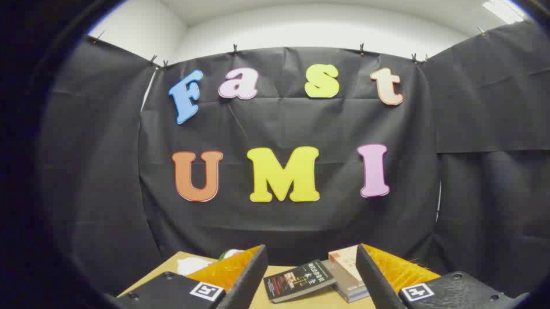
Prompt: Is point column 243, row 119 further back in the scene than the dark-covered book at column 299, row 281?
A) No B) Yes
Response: B

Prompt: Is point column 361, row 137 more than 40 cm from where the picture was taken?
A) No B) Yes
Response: B

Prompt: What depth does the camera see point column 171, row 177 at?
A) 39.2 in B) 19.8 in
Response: A

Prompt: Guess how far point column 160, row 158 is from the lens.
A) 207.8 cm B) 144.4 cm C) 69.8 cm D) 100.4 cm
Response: D

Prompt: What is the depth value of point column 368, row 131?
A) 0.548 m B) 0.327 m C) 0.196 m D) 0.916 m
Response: D

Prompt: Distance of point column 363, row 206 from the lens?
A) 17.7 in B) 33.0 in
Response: B

